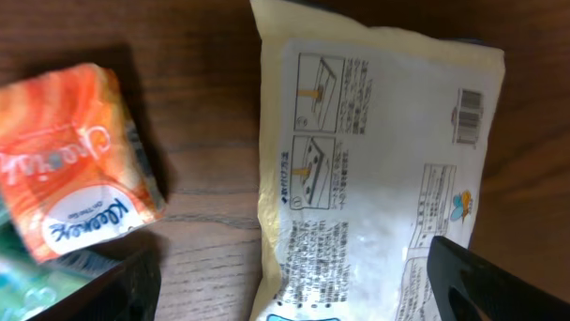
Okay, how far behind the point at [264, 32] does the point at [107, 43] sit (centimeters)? 2.3 cm.
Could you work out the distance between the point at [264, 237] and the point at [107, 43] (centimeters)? 12.2 cm.
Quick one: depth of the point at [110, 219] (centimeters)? 13.1 cm.
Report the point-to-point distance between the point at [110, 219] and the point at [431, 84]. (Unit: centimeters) 15.7 cm.
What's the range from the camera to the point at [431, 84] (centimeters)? 14.1 cm.
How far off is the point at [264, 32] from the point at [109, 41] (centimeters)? 8.1 cm.
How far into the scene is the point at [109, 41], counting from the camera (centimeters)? 14.8 cm.
